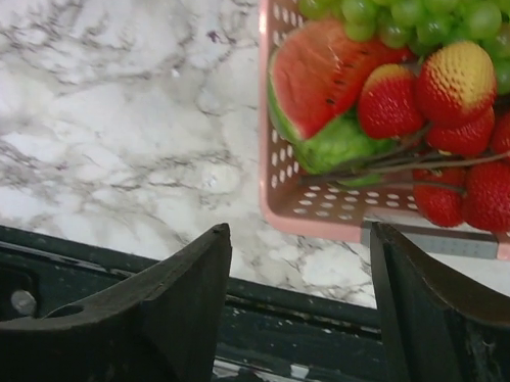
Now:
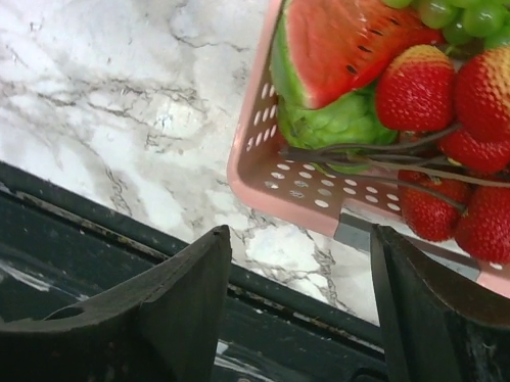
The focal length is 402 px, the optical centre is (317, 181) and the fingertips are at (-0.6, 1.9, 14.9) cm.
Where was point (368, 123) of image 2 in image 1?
[363, 139]
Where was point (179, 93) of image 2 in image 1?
[216, 156]
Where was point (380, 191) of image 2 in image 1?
[401, 195]
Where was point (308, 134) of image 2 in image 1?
[318, 161]
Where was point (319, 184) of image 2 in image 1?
[343, 201]
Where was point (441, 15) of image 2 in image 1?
[399, 37]
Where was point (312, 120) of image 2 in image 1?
[317, 149]
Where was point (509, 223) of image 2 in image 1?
[499, 192]
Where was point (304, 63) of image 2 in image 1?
[290, 107]
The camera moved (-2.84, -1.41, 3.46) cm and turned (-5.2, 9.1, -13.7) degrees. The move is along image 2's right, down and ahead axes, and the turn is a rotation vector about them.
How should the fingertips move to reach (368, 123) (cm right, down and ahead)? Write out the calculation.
Same point in image 1: (363, 139)
Lens distortion: small
With the camera's turn undone = (363, 139) rotated by (5.2, -9.1, 13.7) degrees = (313, 107)
Shift in x = 313 - 368 = -55 px
Pixels from centre = 313 - 317 = -4 px
Depth = (focal length * move right - pixels from centre * move ahead) / shift = (402 * (-2.84) - (-4) * 3.46) / (-55) = (-1141.68 - (-13.84)) / (-55) = -1127.84 / (-55) = 20.5 cm
Right of the camera = (x - centre x) * depth / focal length = (368 - 317) * 20.5 / 402 = 2.6 cm
Down from the camera = (y - centre y) * depth / focal length = (123 - 181) * 20.5 / 402 = -3.0 cm
From the fingertips = (right, down, depth) - fingertips = (2.6, -3.0, 20.5) - (-0.6, 1.9, 14.9) = (3.2, -4.9, 5.6) cm
Would closing now pinch that exact spot? no
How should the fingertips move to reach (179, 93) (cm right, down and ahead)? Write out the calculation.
Same point in image 1: (216, 156)
Lens distortion: small
With the camera's turn undone = (216, 156) rotated by (5.2, -9.1, 13.7) degrees = (158, 84)
Shift in x = 158 - 179 = -21 px
Pixels from centre = 158 - 317 = -159 px
Depth = (focal length * move right - pixels from centre * move ahead) / shift = (402 * (-2.84) - (-159) * 3.46) / (-21) = (-1141.68 - (-550.14)) / (-21) = -591.54 / (-21) = 28.2 cm
Right of the camera ≈ -9.8 cm
Down from the camera ≈ -6.2 cm
From the fingertips = (right, down, depth) - fingertips = (-9.8, -6.2, 28.2) - (-0.6, 1.9, 14.9) = (-9.2, -8.1, 13.3) cm
Would closing now pinch that exact spot? no
